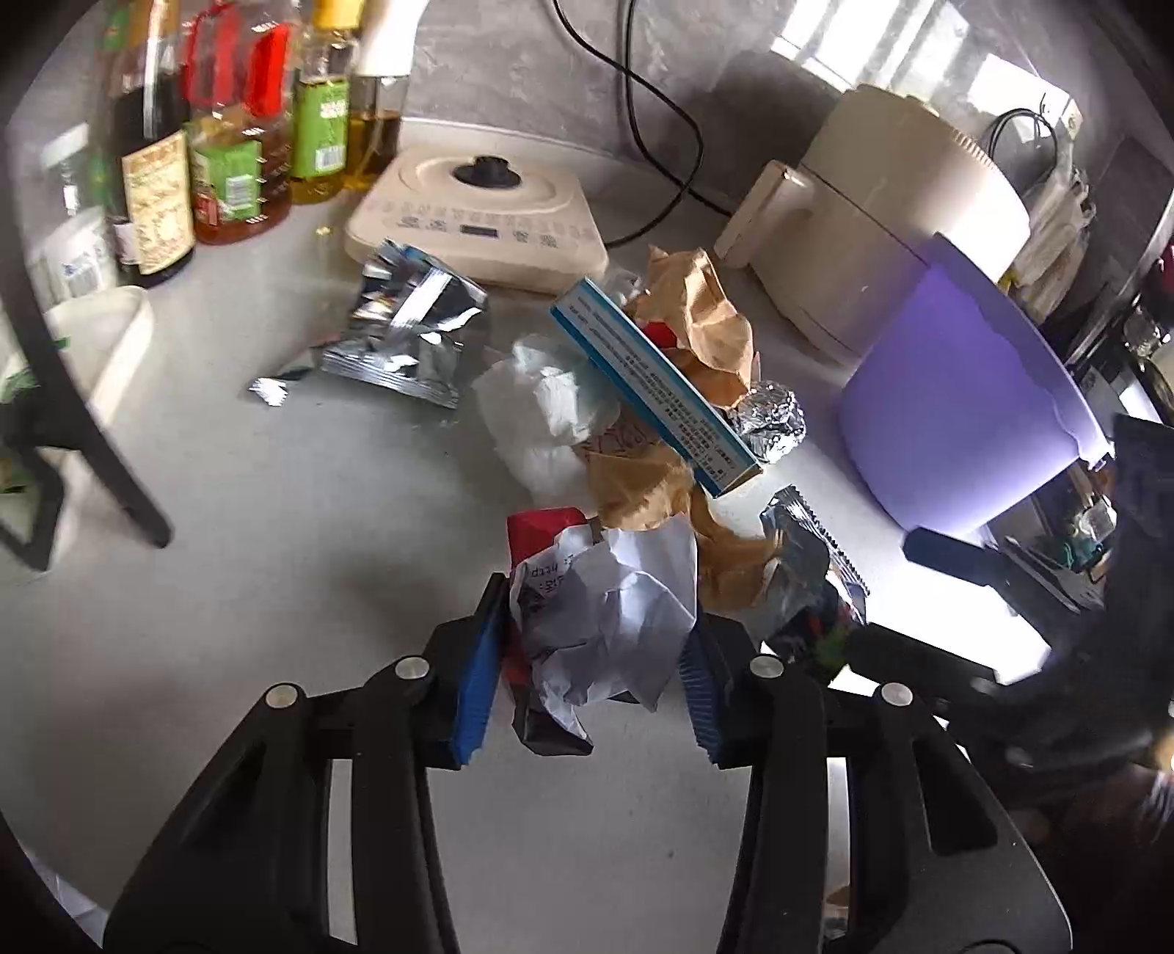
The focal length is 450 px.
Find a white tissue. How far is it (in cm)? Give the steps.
Location: (544, 412)
Edges: (506, 467), (602, 374)
Apparent size = √((602 - 506)² + (467 - 374)²) = 134 px
Real size ≈ 5.3 cm
Depth = focal length · real size / apparent size = 450 · 5.3 / 134 = 17.8 cm
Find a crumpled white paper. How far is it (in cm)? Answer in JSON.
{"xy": [610, 610], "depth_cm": 8.8}
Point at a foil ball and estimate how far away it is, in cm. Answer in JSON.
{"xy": [771, 423], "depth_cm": 21.6}
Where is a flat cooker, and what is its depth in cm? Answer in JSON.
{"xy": [478, 213], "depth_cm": 26.4}
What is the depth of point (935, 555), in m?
0.164
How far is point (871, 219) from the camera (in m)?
0.266
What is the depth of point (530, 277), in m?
0.250
